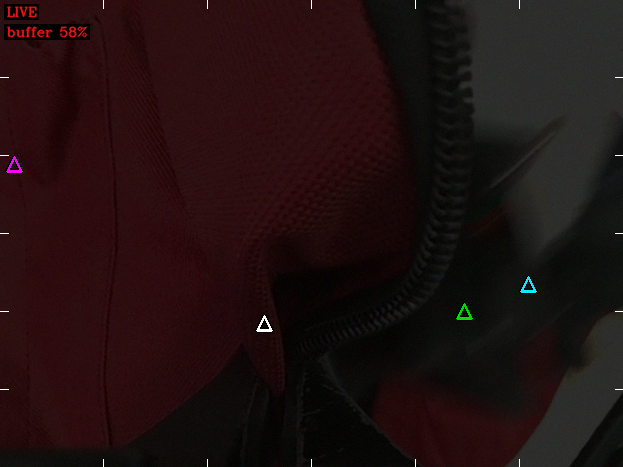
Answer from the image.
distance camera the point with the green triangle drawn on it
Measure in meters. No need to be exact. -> 0.13 metres.
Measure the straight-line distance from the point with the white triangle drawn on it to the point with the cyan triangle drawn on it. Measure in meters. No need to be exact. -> 0.07 metres.
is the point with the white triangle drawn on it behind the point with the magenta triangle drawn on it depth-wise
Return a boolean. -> False
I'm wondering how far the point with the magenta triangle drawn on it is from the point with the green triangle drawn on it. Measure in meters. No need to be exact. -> 0.18 metres.
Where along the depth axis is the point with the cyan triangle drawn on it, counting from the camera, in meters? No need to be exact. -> 0.14 metres.
